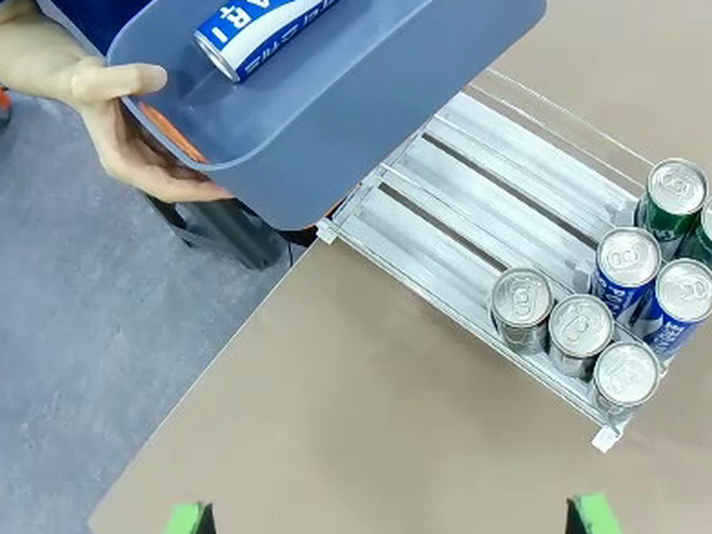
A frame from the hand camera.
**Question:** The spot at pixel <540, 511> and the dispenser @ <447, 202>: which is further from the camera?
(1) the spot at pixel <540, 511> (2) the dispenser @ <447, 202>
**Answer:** 2

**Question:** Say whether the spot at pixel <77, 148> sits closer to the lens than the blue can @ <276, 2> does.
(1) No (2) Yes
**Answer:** 1

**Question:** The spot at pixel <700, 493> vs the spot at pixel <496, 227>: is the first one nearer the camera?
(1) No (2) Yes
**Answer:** 2

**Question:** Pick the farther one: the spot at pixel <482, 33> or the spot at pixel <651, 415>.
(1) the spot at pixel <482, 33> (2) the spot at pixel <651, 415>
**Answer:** 2

